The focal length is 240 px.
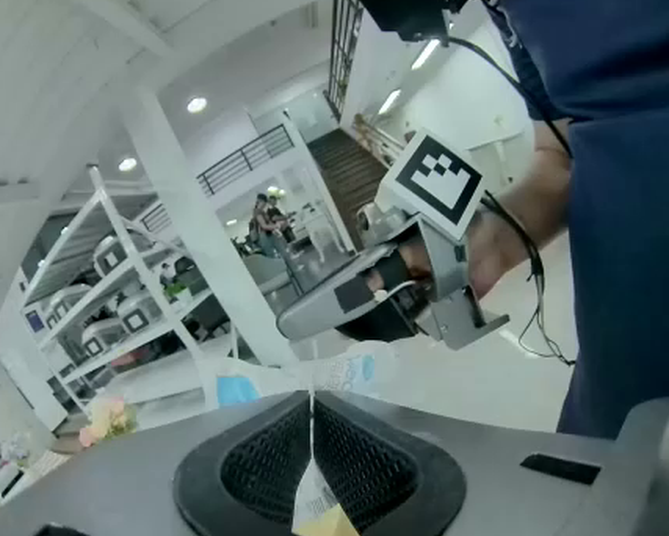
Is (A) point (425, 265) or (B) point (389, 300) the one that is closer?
(A) point (425, 265)

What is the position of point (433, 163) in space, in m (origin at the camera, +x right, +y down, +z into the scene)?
(0.067, -0.069, 0.148)

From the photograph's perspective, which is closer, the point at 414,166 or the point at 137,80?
the point at 414,166

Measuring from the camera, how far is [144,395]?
133.2 cm

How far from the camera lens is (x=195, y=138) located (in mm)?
6308

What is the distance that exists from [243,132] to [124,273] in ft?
23.020

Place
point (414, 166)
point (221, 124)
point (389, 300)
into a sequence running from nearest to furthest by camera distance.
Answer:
point (414, 166)
point (389, 300)
point (221, 124)

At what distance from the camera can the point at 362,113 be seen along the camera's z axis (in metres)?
5.231

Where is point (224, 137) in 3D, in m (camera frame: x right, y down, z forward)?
(-3.330, -4.147, 6.390)

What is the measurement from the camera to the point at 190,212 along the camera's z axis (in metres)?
1.456

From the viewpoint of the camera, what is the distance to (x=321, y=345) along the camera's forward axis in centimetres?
197.4

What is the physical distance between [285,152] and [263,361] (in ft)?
22.053

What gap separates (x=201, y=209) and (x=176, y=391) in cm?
130.1

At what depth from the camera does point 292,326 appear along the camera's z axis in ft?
0.569

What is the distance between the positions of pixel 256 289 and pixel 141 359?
3.058 meters

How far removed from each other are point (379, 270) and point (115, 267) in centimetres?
174.1

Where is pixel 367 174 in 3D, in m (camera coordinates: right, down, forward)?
(0.703, -1.934, 4.766)

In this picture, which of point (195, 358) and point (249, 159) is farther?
point (249, 159)

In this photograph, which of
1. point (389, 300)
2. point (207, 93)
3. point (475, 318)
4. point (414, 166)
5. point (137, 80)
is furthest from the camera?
point (207, 93)

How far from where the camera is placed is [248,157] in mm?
6757

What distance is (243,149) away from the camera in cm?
654.4

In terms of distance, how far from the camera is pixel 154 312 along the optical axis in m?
1.379

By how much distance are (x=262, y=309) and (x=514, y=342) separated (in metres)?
1.760
